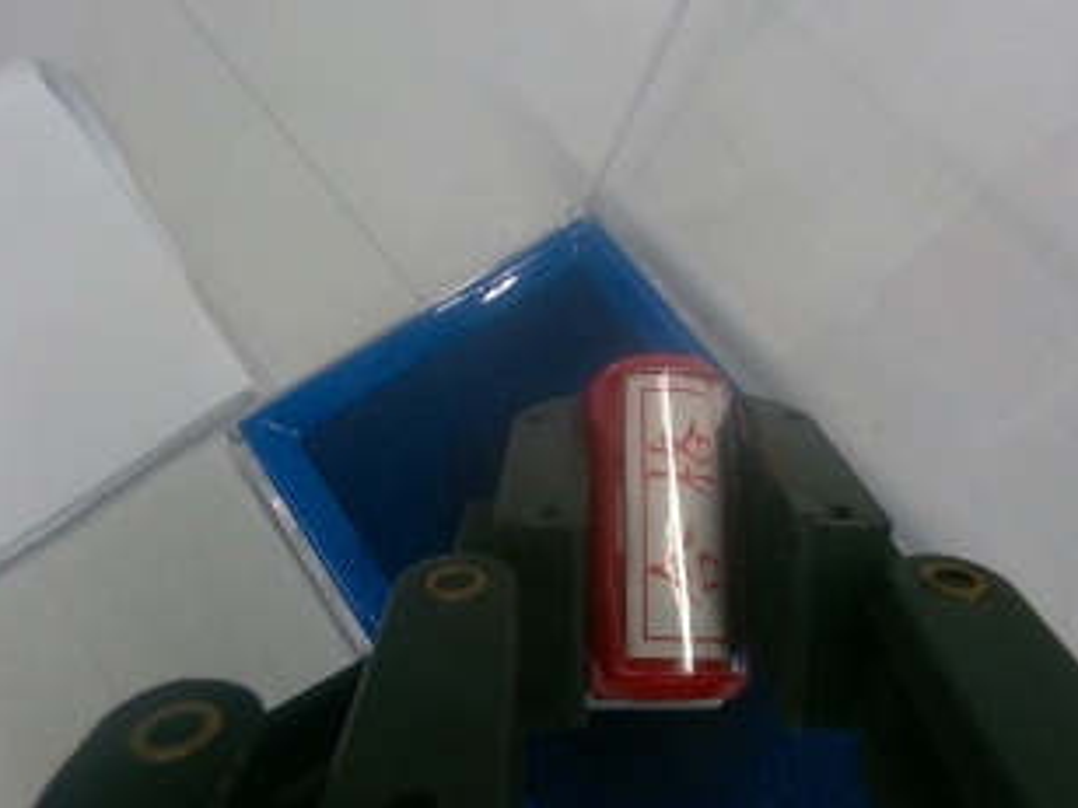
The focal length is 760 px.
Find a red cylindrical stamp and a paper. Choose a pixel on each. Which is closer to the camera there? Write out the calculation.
Red cylindrical stamp: pixel (659, 463), depth ~ 9.5 cm
Paper: pixel (43, 362), depth ~ 15.8 cm
Depths: 9.5 < 15.8
Closer to the camera: red cylindrical stamp
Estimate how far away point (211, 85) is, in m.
0.19
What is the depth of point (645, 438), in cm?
9.6
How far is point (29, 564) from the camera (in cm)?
14.4
